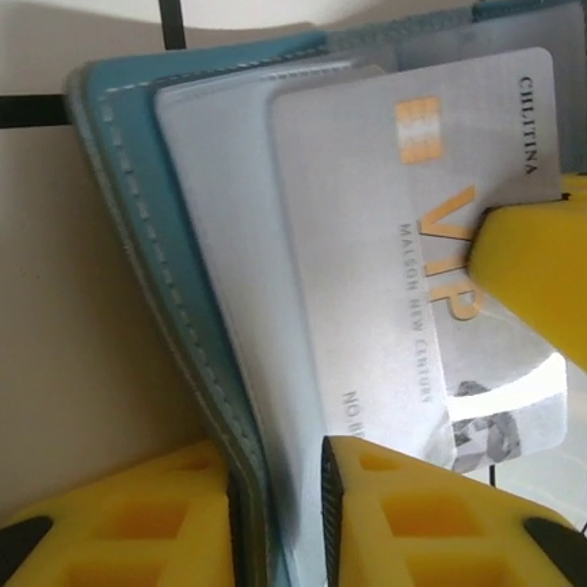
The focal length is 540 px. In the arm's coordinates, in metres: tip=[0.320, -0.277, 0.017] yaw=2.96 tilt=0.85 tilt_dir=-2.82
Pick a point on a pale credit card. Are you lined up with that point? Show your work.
Pale credit card: pixel (393, 160)
Going straight down, the gripper lands at: (286, 460)
Error right in the image ≈ 0.019 m
Error up in the image ≈ 0.052 m
Image right, in the arm's axes = (cos(yaw), sin(yaw)) = (cos(2.96), sin(2.96)) = (-0.984, 0.181)
Image up, in the arm's axes = (-sin(yaw), cos(yaw)) = (-0.181, -0.984)
Move = error right × image right + error up × image up = 0.019 × (-0.984, 0.181) + 0.052 × (-0.181, -0.984) = (-0.028, -0.048) m
New position = tip + move = (0.320, -0.277) + (-0.028, -0.048) = (0.292, -0.325) m
Length of the move = √((-0.028)² + (-0.048)²) = 0.056 m
Lined up (within 0.02 m)? 0.056 ≥ 0.02, so no
